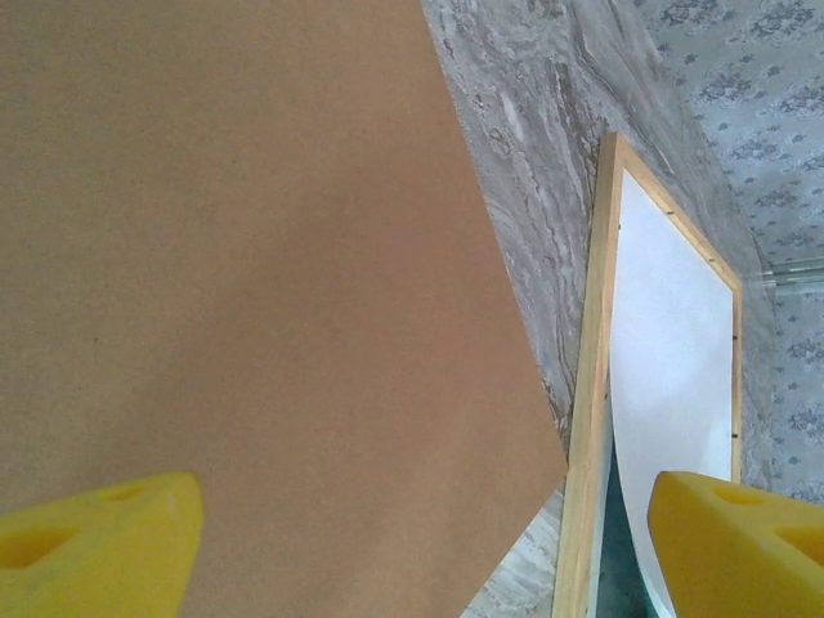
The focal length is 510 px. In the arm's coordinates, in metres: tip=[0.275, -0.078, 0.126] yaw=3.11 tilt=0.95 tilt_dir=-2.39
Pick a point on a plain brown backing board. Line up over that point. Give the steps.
Plain brown backing board: at (259, 299)
Where the gripper would land: (197, 449)
Error right in the picture ~ 0.018 m
Error up in the picture ~ 0.055 m
Picture right, in the arm's axes = (cos(yaw), sin(yaw)) = (cos(3.11), sin(3.11)) = (-1.000, 0.032)
Picture up, in the arm's axes = (-sin(yaw), cos(yaw)) = (-0.032, -1.000)
Move = error right * picture right + error up * picture up = 0.018 * (-1.000, 0.032) + 0.055 * (-0.032, -1.000) = (-0.020, -0.054) m
New position = tip + move = (0.275, -0.078) + (-0.020, -0.054) = (0.255, -0.132) m
Length of the move = sqrt((-0.020)**2 + (-0.054)**2) = 0.058 m
Lined up already (within 0.02 m)? 0.058 >= 0.02, so no
